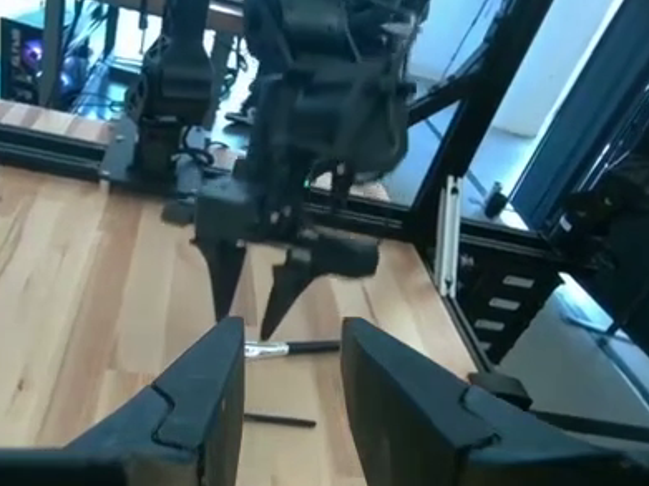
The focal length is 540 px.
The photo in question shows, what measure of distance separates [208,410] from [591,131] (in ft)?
10.429

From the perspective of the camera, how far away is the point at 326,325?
55.3 centimetres

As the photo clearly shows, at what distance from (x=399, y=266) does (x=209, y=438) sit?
25.46 inches

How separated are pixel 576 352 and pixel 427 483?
246.9 centimetres

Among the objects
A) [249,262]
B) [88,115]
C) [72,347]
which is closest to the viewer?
[72,347]

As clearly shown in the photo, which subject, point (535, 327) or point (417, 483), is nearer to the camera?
point (417, 483)

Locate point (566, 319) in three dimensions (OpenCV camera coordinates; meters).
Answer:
(1.044, 0.335, 2.506)

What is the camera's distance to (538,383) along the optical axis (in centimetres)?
205.2

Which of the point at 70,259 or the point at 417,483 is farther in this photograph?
the point at 70,259

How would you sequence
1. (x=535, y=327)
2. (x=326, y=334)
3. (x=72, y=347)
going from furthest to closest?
(x=535, y=327), (x=326, y=334), (x=72, y=347)

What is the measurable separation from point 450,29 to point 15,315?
3.980 m

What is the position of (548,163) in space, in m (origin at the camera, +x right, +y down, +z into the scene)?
(1.209, -0.435, 3.139)

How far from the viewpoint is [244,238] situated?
384mm

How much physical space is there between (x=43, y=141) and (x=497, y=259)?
63.6 cm

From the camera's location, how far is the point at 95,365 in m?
0.413

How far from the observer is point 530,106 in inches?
152.05

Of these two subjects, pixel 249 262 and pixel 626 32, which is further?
pixel 626 32

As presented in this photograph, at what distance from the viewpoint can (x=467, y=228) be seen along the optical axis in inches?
31.89

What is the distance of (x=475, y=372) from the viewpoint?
1.873 ft

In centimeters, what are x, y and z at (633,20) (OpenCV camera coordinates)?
(142.2, -103.6, 272.8)

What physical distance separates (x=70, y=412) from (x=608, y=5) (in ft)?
12.995

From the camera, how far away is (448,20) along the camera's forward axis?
388.0cm

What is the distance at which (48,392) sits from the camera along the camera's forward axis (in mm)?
378
